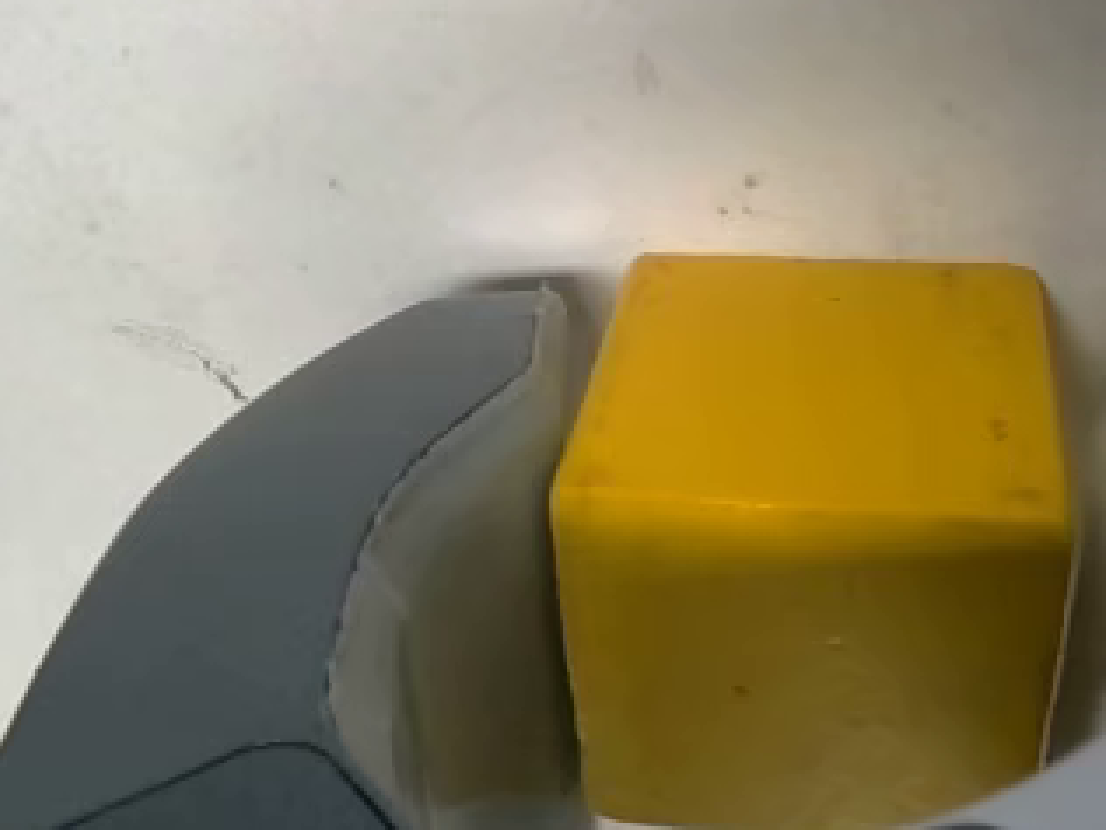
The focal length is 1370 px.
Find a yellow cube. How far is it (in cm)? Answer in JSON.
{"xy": [817, 555], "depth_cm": 10.6}
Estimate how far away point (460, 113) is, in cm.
13.5
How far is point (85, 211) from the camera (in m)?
0.152
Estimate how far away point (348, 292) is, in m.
0.150
